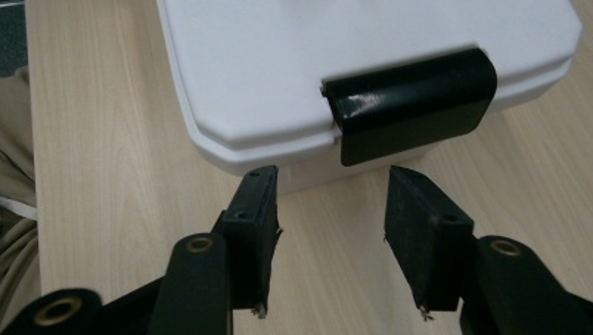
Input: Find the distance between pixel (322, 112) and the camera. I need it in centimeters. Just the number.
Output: 12
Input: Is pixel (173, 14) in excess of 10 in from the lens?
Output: No.
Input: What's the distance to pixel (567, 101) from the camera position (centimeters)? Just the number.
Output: 29
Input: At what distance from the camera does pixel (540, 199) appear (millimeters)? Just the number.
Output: 264
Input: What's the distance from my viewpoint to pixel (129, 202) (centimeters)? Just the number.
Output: 26
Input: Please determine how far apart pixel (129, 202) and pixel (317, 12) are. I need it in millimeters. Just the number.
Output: 208
